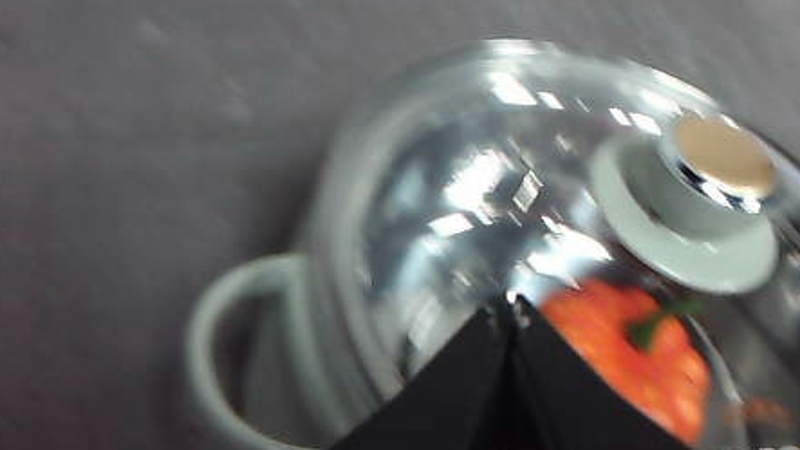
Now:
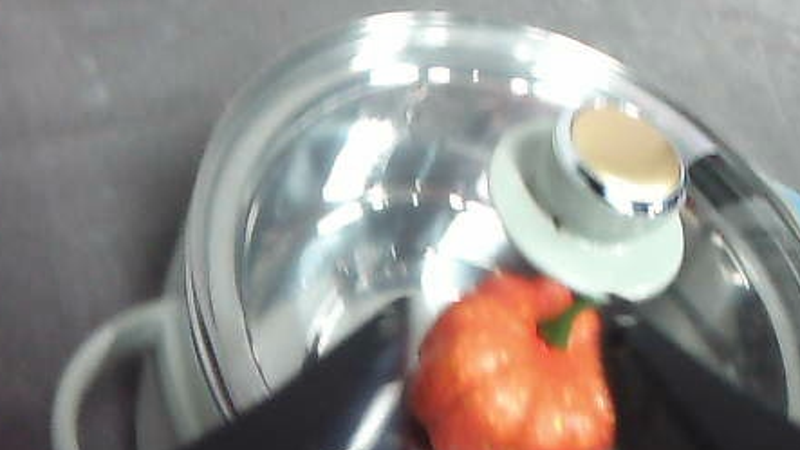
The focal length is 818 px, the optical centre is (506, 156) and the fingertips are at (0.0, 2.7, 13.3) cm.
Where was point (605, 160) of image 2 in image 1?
[704, 161]
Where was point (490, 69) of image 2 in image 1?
[593, 98]
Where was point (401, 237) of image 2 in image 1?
[497, 252]
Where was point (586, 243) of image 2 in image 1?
[679, 236]
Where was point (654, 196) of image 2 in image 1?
[748, 194]
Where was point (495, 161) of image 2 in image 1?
[599, 165]
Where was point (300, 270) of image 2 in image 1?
[407, 270]
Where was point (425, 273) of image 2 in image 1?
[518, 283]
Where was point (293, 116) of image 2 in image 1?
[415, 122]
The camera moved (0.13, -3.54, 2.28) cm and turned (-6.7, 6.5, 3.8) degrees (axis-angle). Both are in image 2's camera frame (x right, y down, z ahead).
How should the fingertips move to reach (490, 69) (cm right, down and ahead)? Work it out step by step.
Same point in image 1: (593, 98)
Lens distortion: small
With the camera's turn undone = (593, 98) rotated by (6.7, -6.5, -3.8) degrees = (493, -1)
Parallax in y = -1 - 69 = -70 px
Pixels from centre = -1 - 156 = -157 px
Depth = (focal length · move down - pixels from centre · move ahead) / parallax = (818 · (-3.54) - (-157) · 2.28) / (-70) = (-2895.72 - (-357.96)) / (-70) = -2537.76 / (-70) = 36.3 cm
Right of the camera = (x - centre x) · depth / focal length = (490 - 506) · 36.3 / 818 = -0.7 cm
Down from the camera = (y - centre y) · depth / focal length = (69 - 156) · 36.3 / 818 = -3.9 cm
From the fingertips = (right, down, depth) - fingertips = (-0.7, -3.9, 36.3) - (0.0, 2.7, 13.3) = (-0.7, -6.6, 23.0) cm
Between the fingers? no
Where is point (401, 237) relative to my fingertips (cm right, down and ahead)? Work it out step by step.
Same point in image 1: (497, 252)
Lens distortion: small
With the camera's turn undone = (497, 252) rotated by (6.7, -6.5, -3.8) degrees = (407, 160)
Parallax in y = 160 - 237 = -77 px
Pixels from centre = 160 - 156 = 4 px
Depth = (focal length · move down - pixels from centre · move ahead) / parallax = (818 · (-3.54) - 4 · 2.28) / (-77) = (-2895.72 - 9.12) / (-77) = -2904.84 / (-77) = 37.7 cm
Right of the camera = (x - centre x) · depth / focal length = (401 - 506) · 37.7 / 818 = -4.8 cm
Down from the camera = (y - centre y) · depth / focal length = (237 - 156) · 37.7 / 818 = 3.7 cm
From the fingertips = (right, down, depth) - fingertips = (-4.8, 3.7, 37.7) - (0.0, 2.7, 13.3) = (-4.8, 1.0, 24.4) cm
Between the fingers? no
